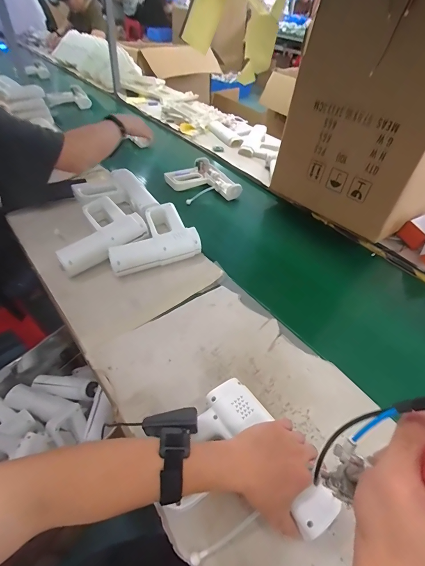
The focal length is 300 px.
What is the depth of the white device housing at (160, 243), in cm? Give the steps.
Opposite edges: (108, 256), (197, 230)
Actual size ≈ 22.8 cm
Apparent size = sqrt((197 - 108)^2 + (256 - 230)^2) = 93 px
Distance from the camera = focal length * actual size / apparent size = 300 * 22.8 / 93 = 73.5 cm
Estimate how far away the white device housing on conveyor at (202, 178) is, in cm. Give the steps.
Opposite edges: (164, 173), (242, 188)
Actual size ≈ 26.5 cm
Apparent size = sqrt((242 - 164)^2 + (188 - 173)^2) = 79 px
Distance from the camera = focal length * actual size / apparent size = 300 * 26.5 / 79 = 100.6 cm
